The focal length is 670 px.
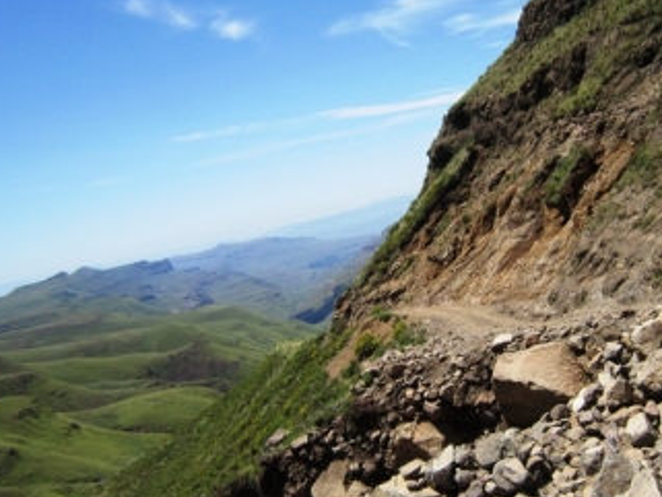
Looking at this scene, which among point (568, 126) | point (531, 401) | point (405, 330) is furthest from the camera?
point (568, 126)

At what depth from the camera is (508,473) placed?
15165mm

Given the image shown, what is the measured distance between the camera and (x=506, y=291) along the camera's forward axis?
109ft

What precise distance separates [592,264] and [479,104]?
23914mm

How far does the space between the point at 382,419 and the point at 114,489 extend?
4048 cm

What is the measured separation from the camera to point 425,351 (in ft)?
82.9

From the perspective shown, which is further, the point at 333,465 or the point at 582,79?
the point at 582,79

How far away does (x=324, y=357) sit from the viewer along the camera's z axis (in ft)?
127

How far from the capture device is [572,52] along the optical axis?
4166 centimetres

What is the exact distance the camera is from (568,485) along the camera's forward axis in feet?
44.7

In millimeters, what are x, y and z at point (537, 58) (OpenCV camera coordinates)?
(14632, -13398, 45832)

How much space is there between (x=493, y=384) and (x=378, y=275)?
26.7 m

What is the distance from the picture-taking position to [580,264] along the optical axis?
2906cm

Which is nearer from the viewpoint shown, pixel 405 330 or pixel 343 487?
pixel 343 487

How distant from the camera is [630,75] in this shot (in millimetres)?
35795

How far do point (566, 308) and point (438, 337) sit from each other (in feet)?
19.1

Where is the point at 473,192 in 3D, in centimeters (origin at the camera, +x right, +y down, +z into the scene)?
(952, -369, 4354)

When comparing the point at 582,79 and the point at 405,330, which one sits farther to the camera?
the point at 582,79

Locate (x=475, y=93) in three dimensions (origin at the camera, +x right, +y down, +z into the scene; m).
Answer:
(11.38, -12.08, 51.25)

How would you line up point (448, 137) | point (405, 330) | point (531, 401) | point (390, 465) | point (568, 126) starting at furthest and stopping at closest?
point (448, 137)
point (568, 126)
point (405, 330)
point (390, 465)
point (531, 401)

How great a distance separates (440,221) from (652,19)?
1784 centimetres

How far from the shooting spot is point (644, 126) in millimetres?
32335

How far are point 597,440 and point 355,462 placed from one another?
37.5ft
